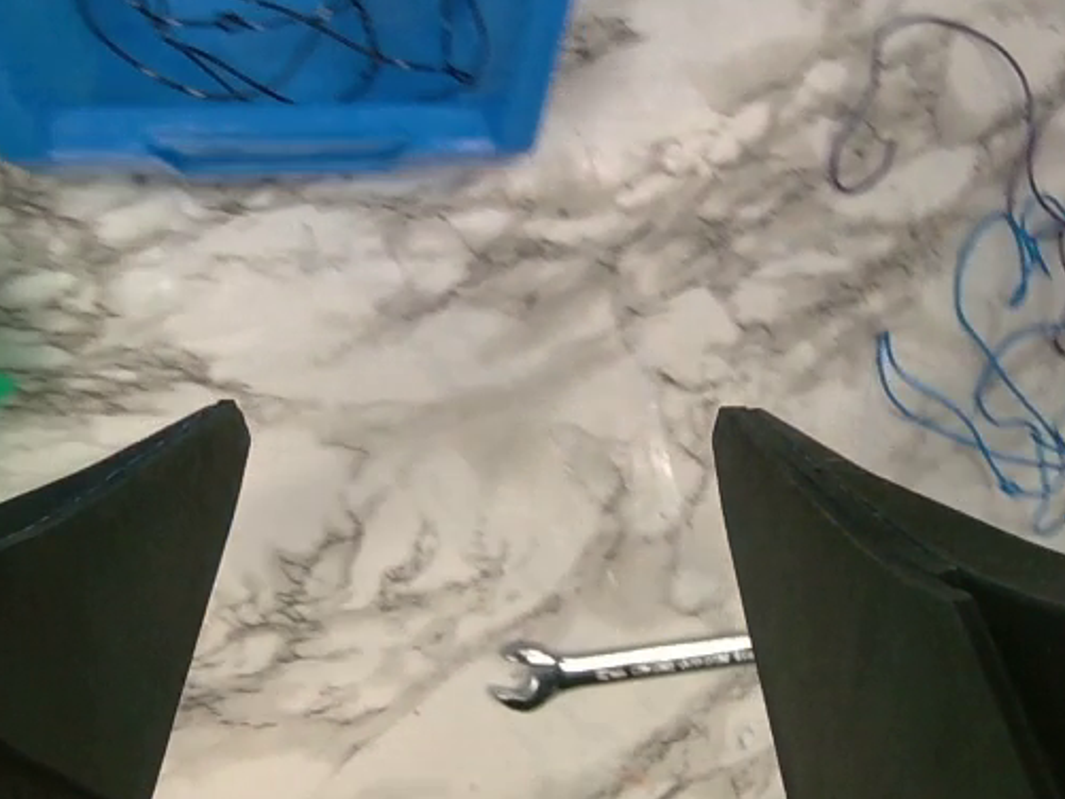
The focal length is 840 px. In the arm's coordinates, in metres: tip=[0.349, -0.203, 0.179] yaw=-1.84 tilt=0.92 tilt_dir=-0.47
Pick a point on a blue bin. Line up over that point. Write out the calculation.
Blue bin: at (69, 69)
Where the gripper would land: (389, 385)
Error right in the picture ≈ -0.099 m
Error up in the picture ≈ 0.096 m
Picture right, in the arm's axes = (cos(yaw), sin(yaw)) = (cos(-1.84), sin(-1.84)) = (-0.266, -0.964)
Picture up, in the arm's axes = (-sin(yaw), cos(yaw)) = (0.964, -0.266)
Move = error right × picture right + error up × picture up = -0.099 × (-0.266, -0.964) + 0.096 × (0.964, -0.266) = (0.119, 0.070) m
New position = tip + move = (0.349, -0.203) + (0.119, 0.070) = (0.468, -0.133) m
Distance to move = √(0.119² + 0.070²) = 0.138 m
Already lined up (within 0.02 m)? 0.138 ≥ 0.02, so no
